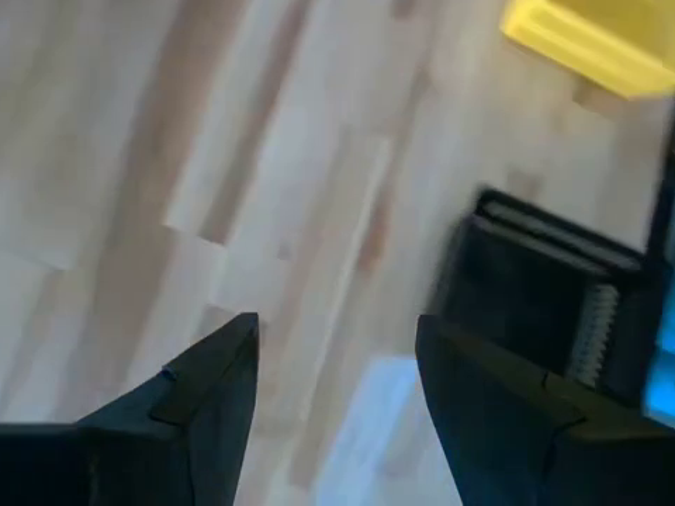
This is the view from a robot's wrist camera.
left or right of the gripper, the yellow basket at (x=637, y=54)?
right
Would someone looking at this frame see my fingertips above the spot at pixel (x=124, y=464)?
yes
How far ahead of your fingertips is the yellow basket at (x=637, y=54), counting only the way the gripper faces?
0.252 meters
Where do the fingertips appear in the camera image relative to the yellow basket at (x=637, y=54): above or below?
below
